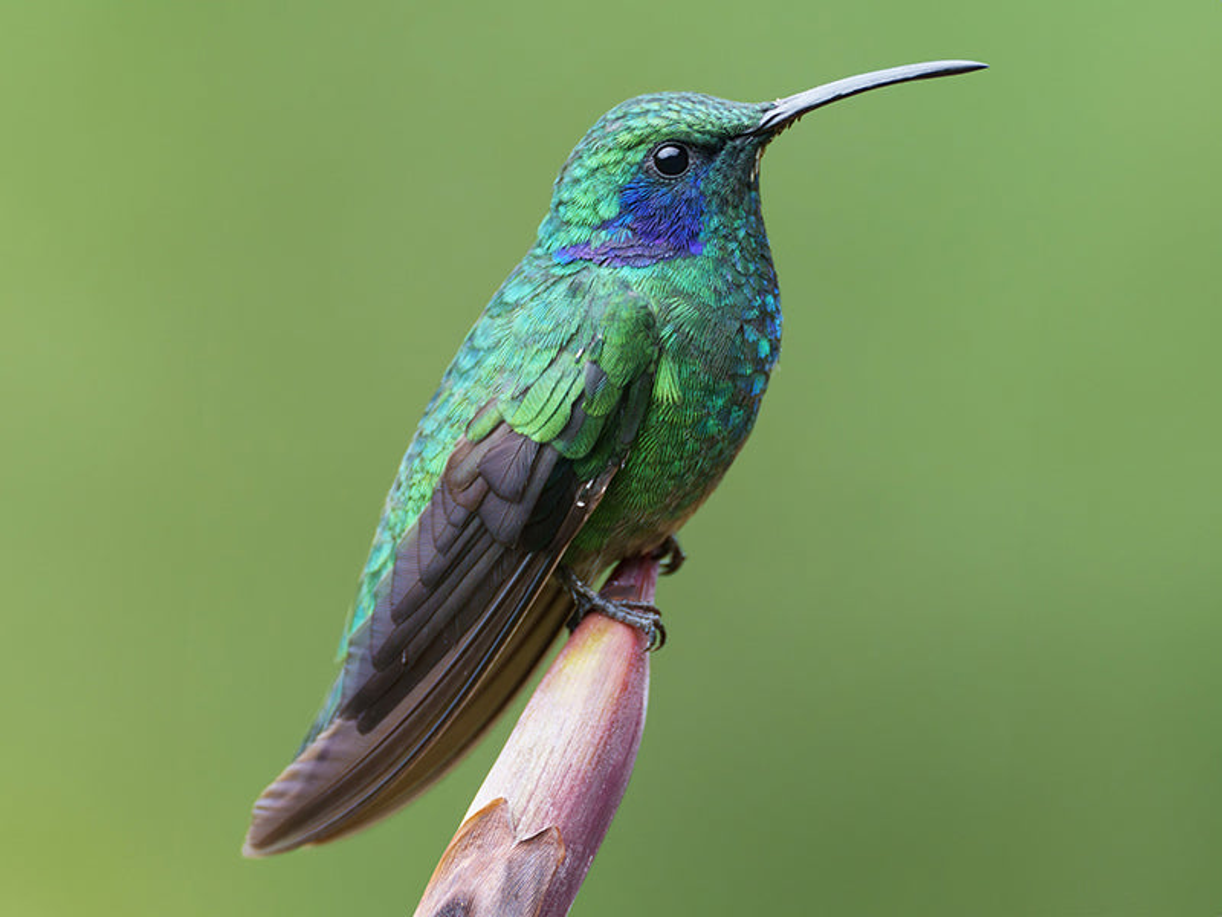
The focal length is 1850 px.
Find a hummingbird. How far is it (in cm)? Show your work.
Position in the image: (555, 447)
Opposite edges: (280, 850), (866, 74)
Size in the image = sqrt((866 - 280)**2 + (850 - 74)**2) = 972 px
True size ~ 8.6 cm
Distance from the camera = focal length * true size / size in the image = 1850 * 8.6 / 972 = 16.4 cm
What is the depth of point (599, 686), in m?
0.145
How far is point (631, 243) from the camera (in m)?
0.167
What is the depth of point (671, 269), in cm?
16.5
